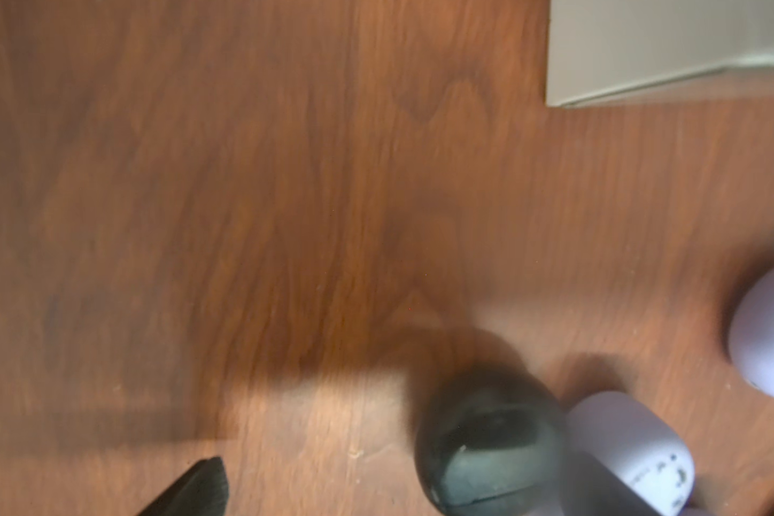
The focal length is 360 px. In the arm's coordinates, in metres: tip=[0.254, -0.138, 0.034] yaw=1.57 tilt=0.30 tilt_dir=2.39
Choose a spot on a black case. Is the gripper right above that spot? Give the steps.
Black case: at (490, 451)
Where the gripper would land: (385, 409)
Gap right in the picture ≈ 0.024 m
Gap up in the picture ≈ 0.001 m
Picture right, in the arm's axes = (cos(yaw), sin(yaw)) = (cos(1.57), sin(1.57)) = (0.001, 1.000)
Picture up, in the arm's axes = (-sin(yaw), cos(yaw)) = (-1.000, 0.001)
Move = gap right * picture right + gap up * picture up = 0.024 * (0.001, 1.000) + 0.001 * (-1.000, 0.001) = (-0.001, 0.024) m
New position = tip + move = (0.254, -0.138) + (-0.001, 0.024) = (0.253, -0.114) m
Distance to move = sqrt((-0.001)^2 + 0.024^2) = 0.024 m
Lined up (within 0.02 m)? 0.024 >= 0.02, so no
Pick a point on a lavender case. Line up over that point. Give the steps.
Lavender case: at (635, 451)
Where the gripper would land: (385, 409)
Gap right in the picture ≈ 0.071 m
Gap up in the picture ≈ -0.007 m
Picture right, in the arm's axes = (cos(yaw), sin(yaw)) = (cos(1.57), sin(1.57)) = (0.001, 1.000)
Picture up, in the arm's axes = (-sin(yaw), cos(yaw)) = (-1.000, 0.001)
Move = gap right * picture right + gap up * picture up = 0.071 * (0.001, 1.000) + (-0.007) * (-1.000, 0.001) = (0.007, 0.071) m
New position = tip + move = (0.254, -0.138) + (0.007, 0.071) = (0.261, -0.067) m
Distance to move = sqrt(0.007^2 + 0.071^2) = 0.071 m
Lined up already (within 0.02 m)? 0.071 >= 0.02, so no
